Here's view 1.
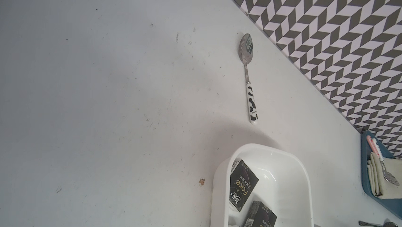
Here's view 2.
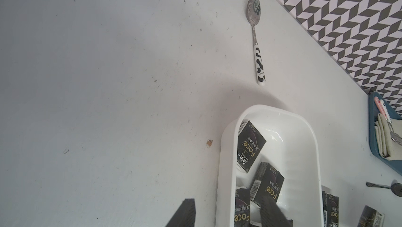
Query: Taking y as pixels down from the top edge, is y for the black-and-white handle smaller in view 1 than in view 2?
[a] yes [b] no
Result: b
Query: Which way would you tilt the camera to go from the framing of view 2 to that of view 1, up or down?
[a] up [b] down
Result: a
